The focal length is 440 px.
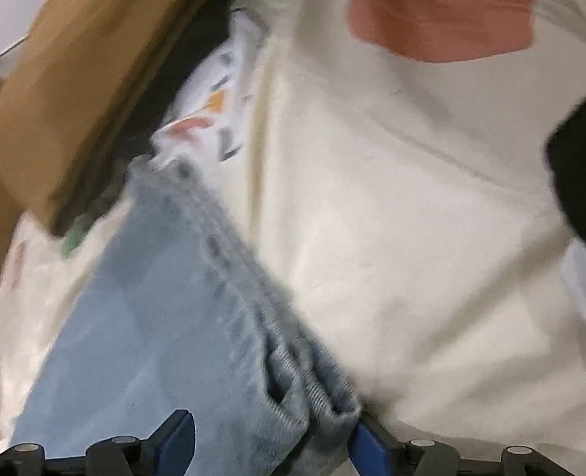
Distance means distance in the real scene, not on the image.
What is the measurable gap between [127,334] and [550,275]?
23.1 centimetres

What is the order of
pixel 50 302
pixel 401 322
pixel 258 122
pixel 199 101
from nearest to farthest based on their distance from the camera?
pixel 401 322, pixel 258 122, pixel 199 101, pixel 50 302

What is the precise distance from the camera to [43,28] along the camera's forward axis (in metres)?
0.39

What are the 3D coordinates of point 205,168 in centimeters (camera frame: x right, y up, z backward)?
(-5.1, 4.2, -25.9)

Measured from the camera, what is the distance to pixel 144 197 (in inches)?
11.17

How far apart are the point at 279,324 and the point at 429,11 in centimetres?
14.9

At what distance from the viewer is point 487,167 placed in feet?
0.47

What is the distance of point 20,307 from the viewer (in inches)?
19.61

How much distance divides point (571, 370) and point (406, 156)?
0.10m

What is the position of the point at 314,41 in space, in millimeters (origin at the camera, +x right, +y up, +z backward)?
(12, 100, -213)

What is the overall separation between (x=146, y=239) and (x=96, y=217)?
0.10 meters

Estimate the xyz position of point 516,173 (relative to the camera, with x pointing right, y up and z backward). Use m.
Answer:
(0.072, 0.024, -0.134)

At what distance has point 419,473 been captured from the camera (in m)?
0.08

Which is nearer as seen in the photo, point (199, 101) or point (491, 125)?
point (491, 125)

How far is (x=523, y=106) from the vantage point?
0.444ft

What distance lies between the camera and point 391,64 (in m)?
0.18

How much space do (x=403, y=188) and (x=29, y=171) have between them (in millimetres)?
316

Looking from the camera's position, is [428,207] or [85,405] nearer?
[428,207]

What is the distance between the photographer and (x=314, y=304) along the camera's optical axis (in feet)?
0.59

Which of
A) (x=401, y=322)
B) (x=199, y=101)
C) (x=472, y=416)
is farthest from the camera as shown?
(x=199, y=101)

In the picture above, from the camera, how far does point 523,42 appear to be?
14.0 cm

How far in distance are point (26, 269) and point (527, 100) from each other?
58.9 centimetres

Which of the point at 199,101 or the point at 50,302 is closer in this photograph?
the point at 199,101
